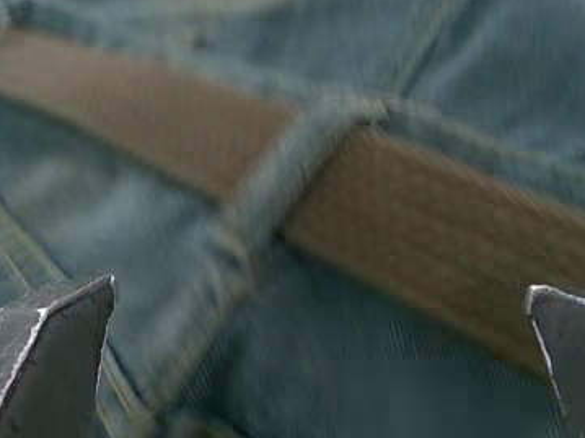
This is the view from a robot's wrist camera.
distant one of the point at <139, 165>, the point at <388, 292>:
point at <139, 165>
the point at <134, 411> camera distance (inches):
5.9
the point at <558, 96> depth (inches):
7.1
distance camera to the point at <144, 78> (inches):
8.7
spatial distance the point at <388, 292> to the point at <134, 411> (inches):
2.6
distance from the point at <144, 78> to the point at <295, 310> (inches):
4.2
